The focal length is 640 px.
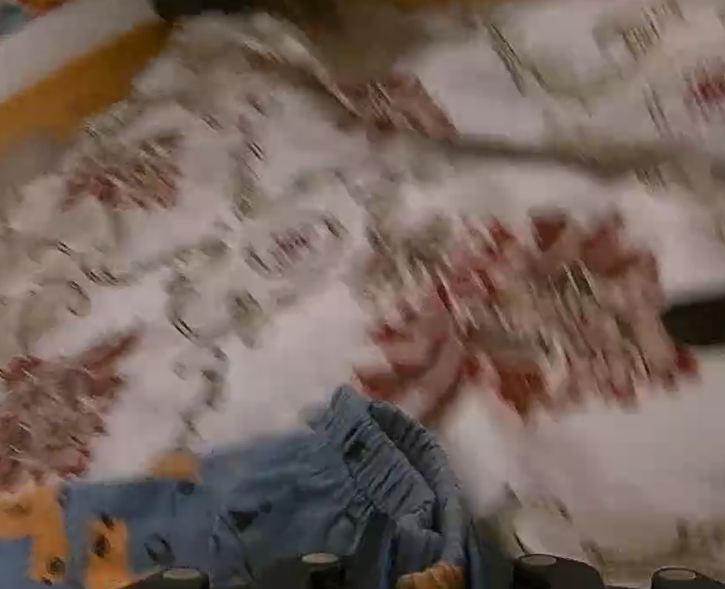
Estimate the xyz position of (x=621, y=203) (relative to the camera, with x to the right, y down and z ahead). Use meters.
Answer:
(0.135, -0.051, 0.318)

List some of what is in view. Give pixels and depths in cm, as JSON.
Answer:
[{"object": "blue printed pants", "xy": [215, 513], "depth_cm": 18.7}]

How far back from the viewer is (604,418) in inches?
8.29

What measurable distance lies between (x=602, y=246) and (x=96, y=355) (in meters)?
0.320

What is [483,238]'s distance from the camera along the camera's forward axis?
13.19 inches

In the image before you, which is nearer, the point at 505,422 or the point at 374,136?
the point at 505,422

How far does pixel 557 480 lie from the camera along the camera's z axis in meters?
0.195

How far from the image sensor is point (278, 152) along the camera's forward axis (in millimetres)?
552

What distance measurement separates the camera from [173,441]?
30.1cm

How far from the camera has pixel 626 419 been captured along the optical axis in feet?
0.676

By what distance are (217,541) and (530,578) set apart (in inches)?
4.53

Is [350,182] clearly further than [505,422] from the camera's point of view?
Yes

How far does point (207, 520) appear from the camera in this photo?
0.187 meters

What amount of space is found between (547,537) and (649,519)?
0.032 meters

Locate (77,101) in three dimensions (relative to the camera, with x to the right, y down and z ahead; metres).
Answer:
(-0.391, -0.272, 0.791)

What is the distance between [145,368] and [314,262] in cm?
12.3

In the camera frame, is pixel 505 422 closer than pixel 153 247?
Yes

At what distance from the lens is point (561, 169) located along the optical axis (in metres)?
0.379
